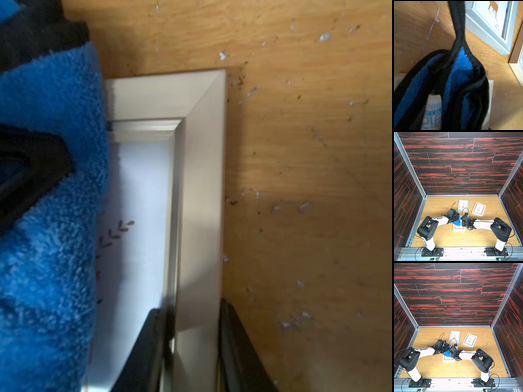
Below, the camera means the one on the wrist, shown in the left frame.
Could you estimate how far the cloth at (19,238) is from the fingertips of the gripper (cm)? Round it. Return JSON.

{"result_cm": 7}

